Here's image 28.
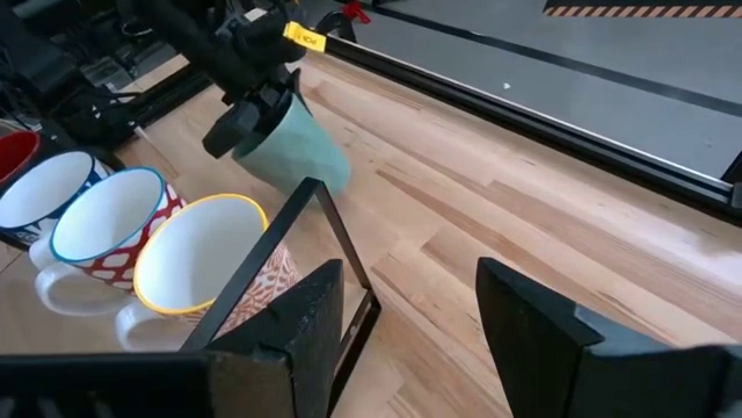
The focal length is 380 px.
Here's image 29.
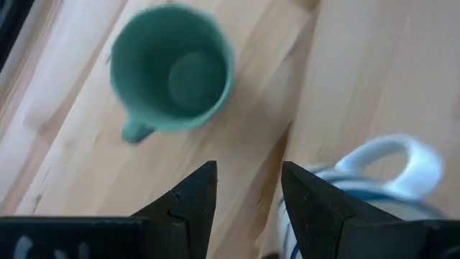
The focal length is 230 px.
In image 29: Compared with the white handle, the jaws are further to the left in the image.
